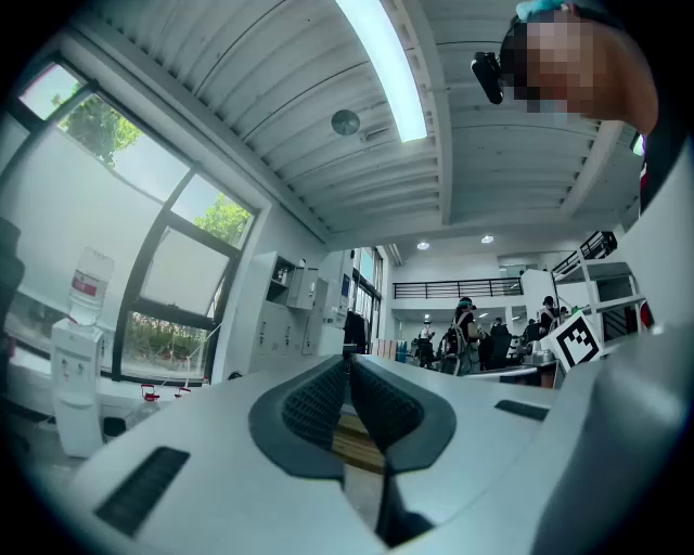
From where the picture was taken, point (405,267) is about 507 cm away.
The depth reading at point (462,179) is 163 cm.
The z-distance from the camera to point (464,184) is 170 cm.
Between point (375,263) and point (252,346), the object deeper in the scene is point (375,263).
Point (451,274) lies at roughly 448 cm from the camera.
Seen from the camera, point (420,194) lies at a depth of 203 cm.
